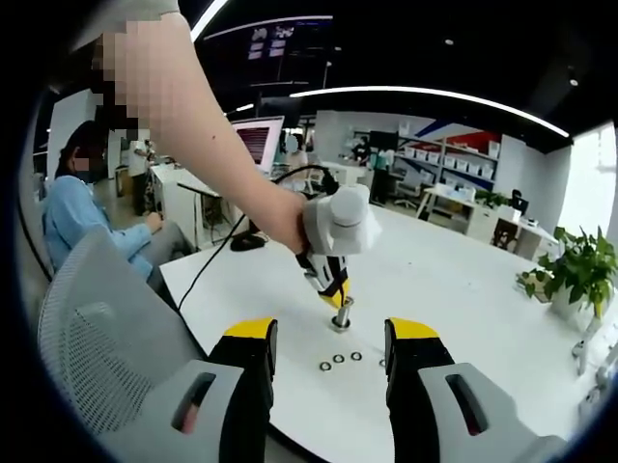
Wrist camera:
distance from camera to the surface at (377, 341)?
1. 15.3cm
2. 33.1cm
2.
Report the depth value at the surface at (185, 357).
1. 33.6cm
2. 22.4cm
2.
The surface at (413, 137) nearer to the lens than the surface at (276, 140)?
1. No
2. Yes
1.
